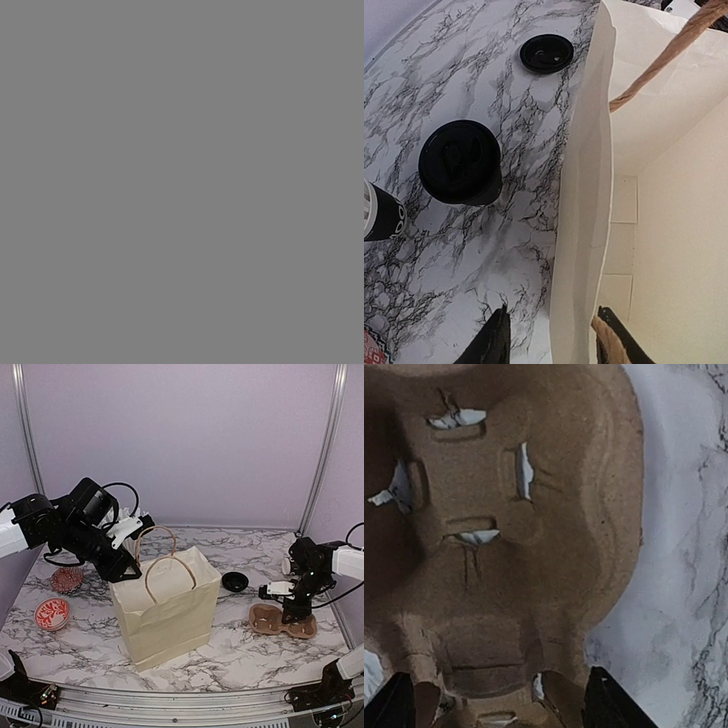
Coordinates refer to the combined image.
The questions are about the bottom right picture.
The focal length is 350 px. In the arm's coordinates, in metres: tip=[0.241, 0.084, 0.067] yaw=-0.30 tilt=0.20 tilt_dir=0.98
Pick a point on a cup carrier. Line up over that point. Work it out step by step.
Cup carrier: at (464, 473)
Going straight down, the gripper lands at: (498, 678)
Error right in the picture ≈ -0.010 m
Error up in the picture ≈ 0.055 m
Picture right, in the arm's axes = (cos(yaw), sin(yaw)) = (cos(-0.30), sin(-0.30)) = (0.955, -0.296)
Picture up, in the arm's axes = (-sin(yaw), cos(yaw)) = (0.296, 0.955)
Move = error right × picture right + error up × picture up = -0.010 × (0.955, -0.296) + 0.055 × (0.296, 0.955) = (0.007, 0.055) m
Target = tip + move = (0.241, 0.084) + (0.007, 0.055) = (0.248, 0.139) m
Length of the move = √(0.007² + 0.055²) = 0.055 m
Lined up before the move (within 0.02 m)? 0.055 ≥ 0.02, so no
